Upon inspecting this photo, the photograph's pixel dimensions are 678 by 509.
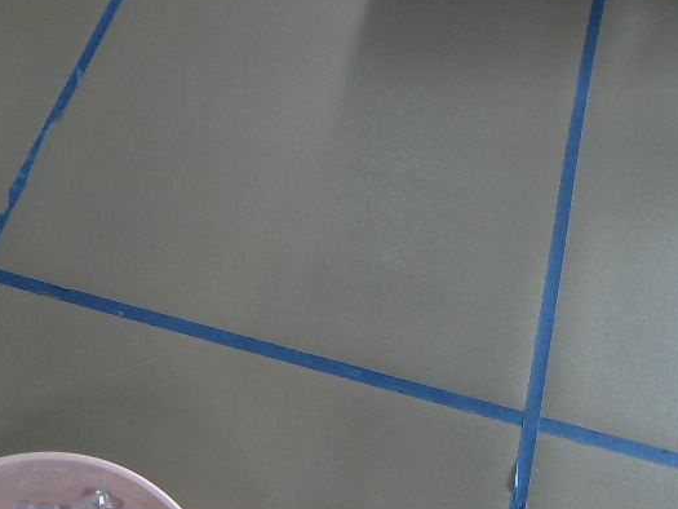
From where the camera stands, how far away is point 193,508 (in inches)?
14.53

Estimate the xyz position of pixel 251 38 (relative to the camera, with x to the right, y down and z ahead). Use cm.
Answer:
(-7.4, -18.2, 50.7)

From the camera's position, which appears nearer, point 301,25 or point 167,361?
point 167,361

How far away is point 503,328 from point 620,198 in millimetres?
143

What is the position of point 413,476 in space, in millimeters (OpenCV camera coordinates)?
(48, 142, 381)

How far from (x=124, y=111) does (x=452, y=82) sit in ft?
0.873

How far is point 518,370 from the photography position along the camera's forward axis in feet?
1.339

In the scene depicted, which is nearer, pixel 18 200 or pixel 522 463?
pixel 522 463

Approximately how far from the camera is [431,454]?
38.6 centimetres

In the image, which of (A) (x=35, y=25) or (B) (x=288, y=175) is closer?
(B) (x=288, y=175)

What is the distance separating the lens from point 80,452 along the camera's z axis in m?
0.379

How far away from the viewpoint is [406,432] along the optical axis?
0.391 m

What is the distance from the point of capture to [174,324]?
0.412 m

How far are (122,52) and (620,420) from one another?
47.2 centimetres

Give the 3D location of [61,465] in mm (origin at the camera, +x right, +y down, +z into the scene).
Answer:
(-142, 108, 299)

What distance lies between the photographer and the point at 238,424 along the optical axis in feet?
1.277

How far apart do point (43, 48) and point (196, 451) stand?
0.356 m

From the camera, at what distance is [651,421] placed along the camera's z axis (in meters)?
0.399

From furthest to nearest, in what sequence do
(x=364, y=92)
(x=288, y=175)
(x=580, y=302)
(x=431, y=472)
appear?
1. (x=364, y=92)
2. (x=288, y=175)
3. (x=580, y=302)
4. (x=431, y=472)

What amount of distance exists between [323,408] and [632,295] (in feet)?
0.768

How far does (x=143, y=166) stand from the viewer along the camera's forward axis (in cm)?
45.8

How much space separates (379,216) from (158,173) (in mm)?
172

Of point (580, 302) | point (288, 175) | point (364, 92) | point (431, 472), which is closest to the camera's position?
point (431, 472)
